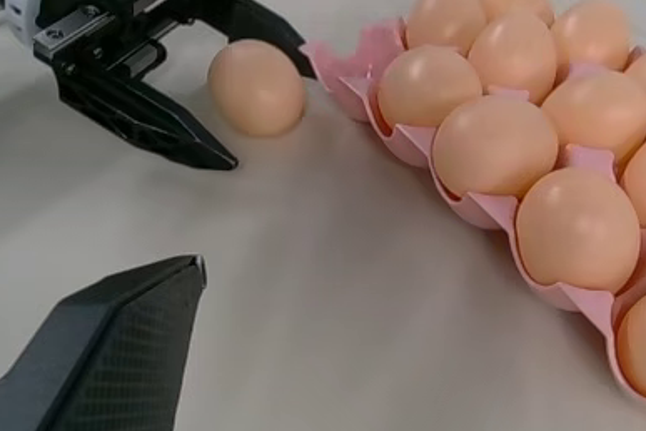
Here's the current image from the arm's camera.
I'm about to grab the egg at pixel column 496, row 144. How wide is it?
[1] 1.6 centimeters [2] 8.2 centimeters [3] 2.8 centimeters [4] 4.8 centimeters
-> [4] 4.8 centimeters
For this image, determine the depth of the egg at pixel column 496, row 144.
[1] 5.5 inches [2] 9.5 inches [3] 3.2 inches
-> [2] 9.5 inches
